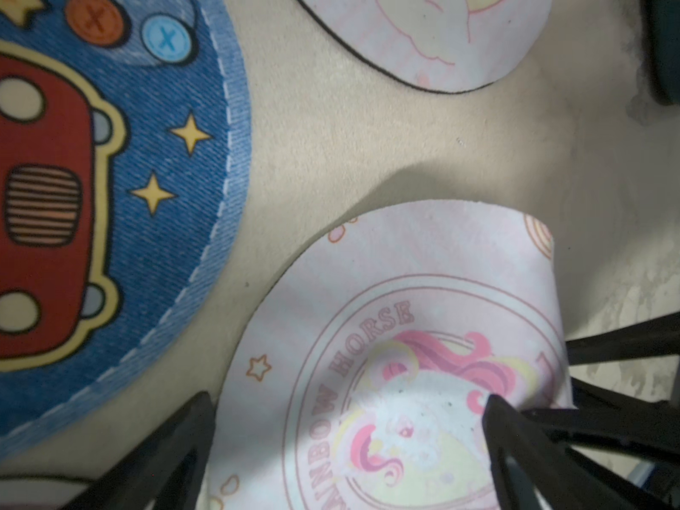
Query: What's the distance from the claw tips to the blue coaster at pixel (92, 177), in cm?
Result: ~10.2 centimetres
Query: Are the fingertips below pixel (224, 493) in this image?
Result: no
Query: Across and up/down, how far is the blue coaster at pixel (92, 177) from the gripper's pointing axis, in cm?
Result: 7.3 centimetres to the left, 6.9 centimetres up
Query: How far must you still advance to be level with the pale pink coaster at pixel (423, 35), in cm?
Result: ~8.4 centimetres
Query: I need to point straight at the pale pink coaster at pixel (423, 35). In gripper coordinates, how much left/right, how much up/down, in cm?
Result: 2.9 centimetres to the right, 10.9 centimetres up
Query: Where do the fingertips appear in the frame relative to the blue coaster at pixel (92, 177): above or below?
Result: below
